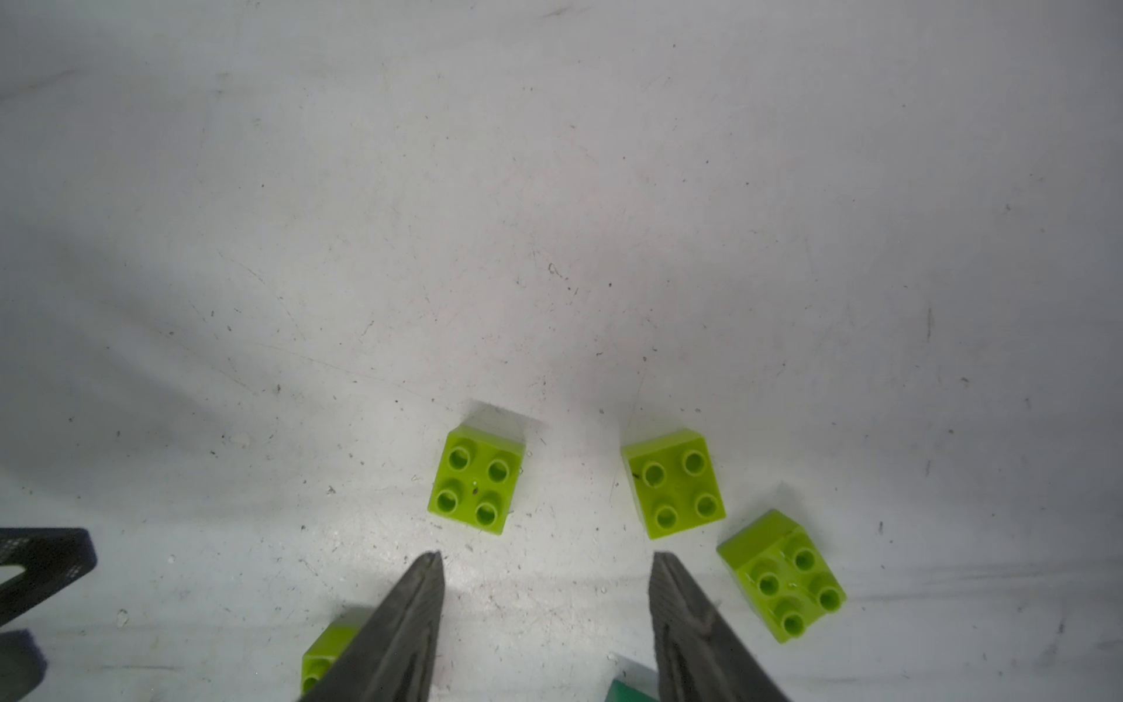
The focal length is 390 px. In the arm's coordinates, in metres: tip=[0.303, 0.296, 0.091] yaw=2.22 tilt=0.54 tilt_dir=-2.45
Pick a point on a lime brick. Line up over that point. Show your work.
Lime brick: at (481, 459)
Spot straight below the gripper: (556, 488)
Offset right in the picture ≈ -0.029 m
Offset up in the picture ≈ 0.015 m
Picture right, in the arm's axes = (cos(yaw), sin(yaw)) = (cos(2.22), sin(2.22)) = (-0.605, 0.797)
Picture up, in the arm's axes = (-sin(yaw), cos(yaw)) = (-0.797, -0.605)
Move = offset right × picture right + offset up × picture up = -0.029 × (-0.605, 0.797) + 0.015 × (-0.797, -0.605) = (0.006, -0.032) m
New position = tip + move = (0.303, 0.296) + (0.006, -0.032) = (0.309, 0.264) m
Distance to move = √(0.006² + (-0.032)²) = 0.033 m
Already lined up (within 0.02 m)? 0.033 ≥ 0.02, so no
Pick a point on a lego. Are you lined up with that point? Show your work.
Lego: at (785, 578)
Spot straight below the gripper: (556, 488)
Offset right in the picture ≈ 0.088 m
Offset up in the picture ≈ -0.026 m
Picture right, in the arm's axes = (cos(yaw), sin(yaw)) = (cos(2.22), sin(2.22)) = (-0.605, 0.797)
Picture up, in the arm's axes = (-sin(yaw), cos(yaw)) = (-0.797, -0.605)
Move = offset right × picture right + offset up × picture up = 0.088 × (-0.605, 0.797) + (-0.026) × (-0.797, -0.605) = (-0.033, 0.086) m
New position = tip + move = (0.303, 0.296) + (-0.033, 0.086) = (0.270, 0.382) m
Distance to move = √((-0.033)² + 0.086²) = 0.092 m
Lined up (within 0.02 m)? 0.092 ≥ 0.02, so no
